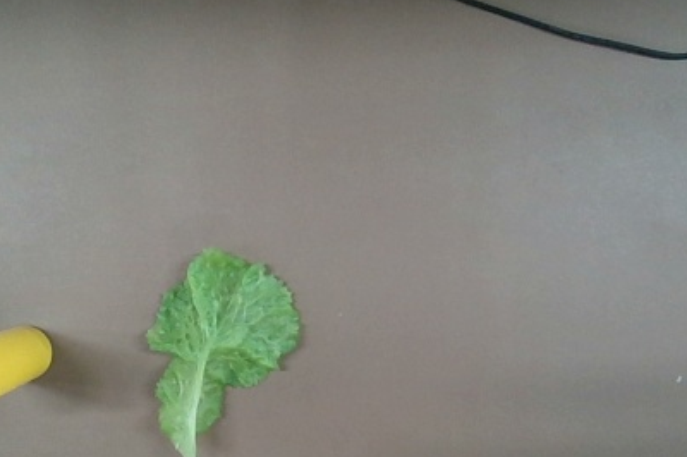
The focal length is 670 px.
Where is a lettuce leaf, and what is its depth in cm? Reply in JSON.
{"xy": [218, 342], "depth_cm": 55.0}
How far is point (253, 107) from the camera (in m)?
0.559
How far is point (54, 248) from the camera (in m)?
0.567
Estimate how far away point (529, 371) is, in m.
0.573
